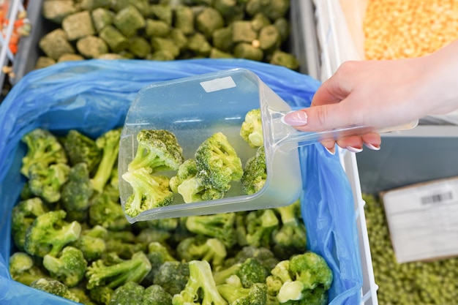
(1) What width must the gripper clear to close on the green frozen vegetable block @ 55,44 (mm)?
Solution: 41 millimeters
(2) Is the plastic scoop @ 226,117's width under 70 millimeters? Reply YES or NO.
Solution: NO
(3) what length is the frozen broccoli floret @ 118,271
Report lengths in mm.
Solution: 61 millimeters
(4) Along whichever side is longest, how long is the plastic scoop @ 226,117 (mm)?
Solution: 257 millimeters
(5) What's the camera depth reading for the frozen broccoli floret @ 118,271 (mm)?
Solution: 648 millimeters
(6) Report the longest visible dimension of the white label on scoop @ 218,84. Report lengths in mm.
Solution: 29 millimeters
